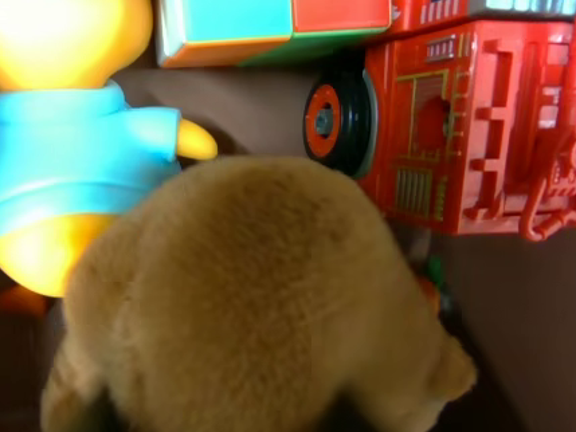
Prompt: Counting everything to the gripper's left as seen by the camera, is the red toy at 471,140 one of the things counted?
Response: No

Prompt: When adding a border on one side to centre the red toy at 471,140, which side is left without a border, left or right?
Response: Left

